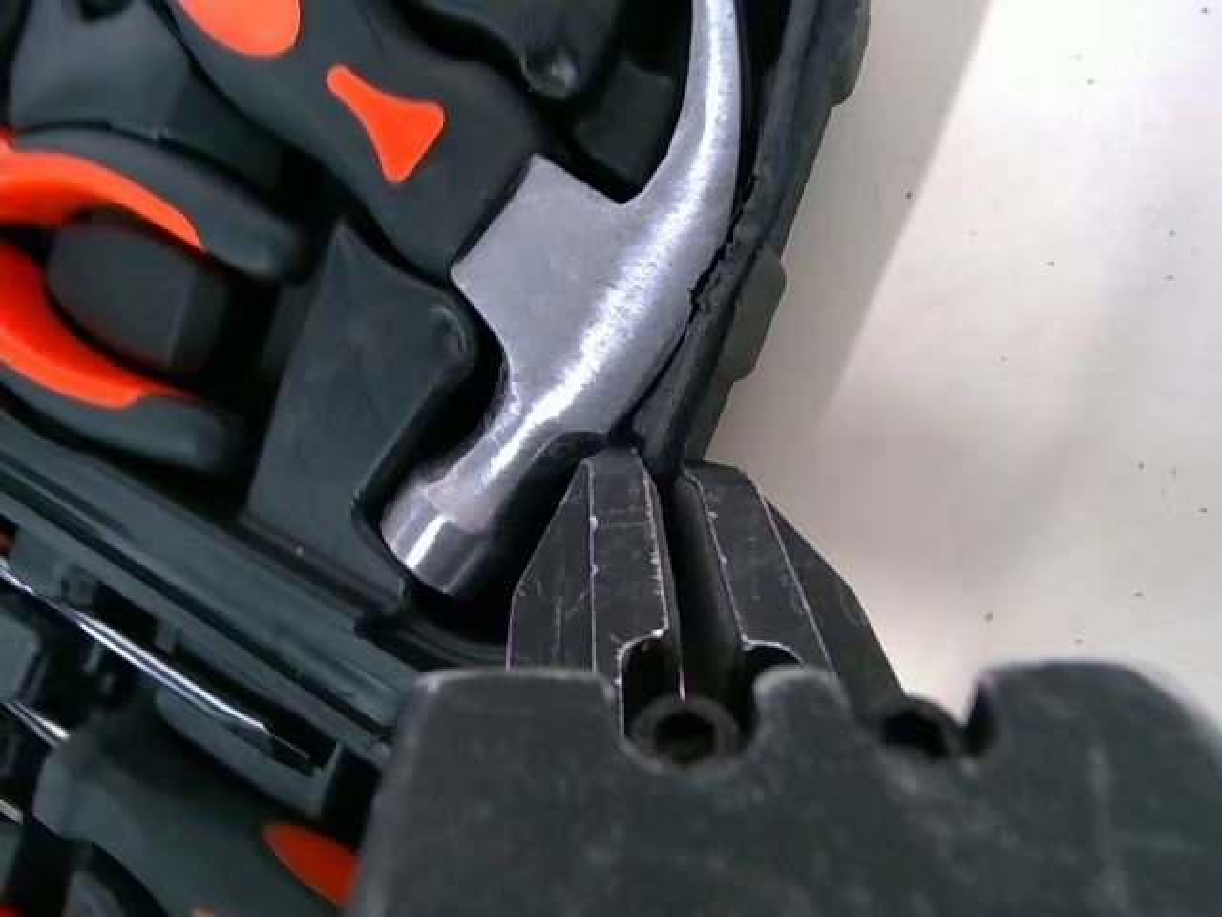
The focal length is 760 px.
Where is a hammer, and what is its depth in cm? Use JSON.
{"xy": [579, 277], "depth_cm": 11.0}
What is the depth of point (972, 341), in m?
0.118
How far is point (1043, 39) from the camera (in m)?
0.115
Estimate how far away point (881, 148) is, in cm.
12.0
